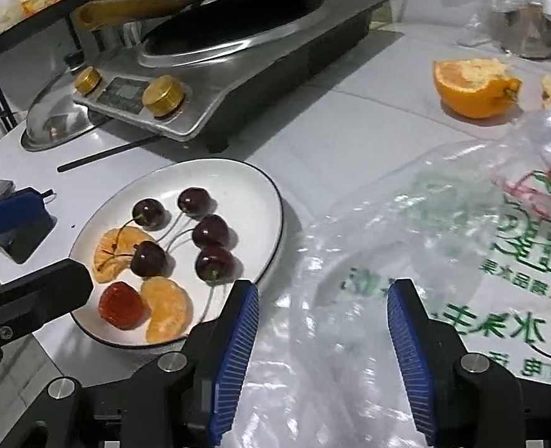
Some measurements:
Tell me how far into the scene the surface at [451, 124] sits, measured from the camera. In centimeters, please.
34.9 centimeters.
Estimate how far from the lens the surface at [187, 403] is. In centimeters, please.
7.6 centimeters.
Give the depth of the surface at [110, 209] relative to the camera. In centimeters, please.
32.8 centimeters.
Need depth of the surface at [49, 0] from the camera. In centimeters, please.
81.8 centimeters.
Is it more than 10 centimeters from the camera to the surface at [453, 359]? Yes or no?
No.
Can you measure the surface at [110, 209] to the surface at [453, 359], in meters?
0.317 meters.
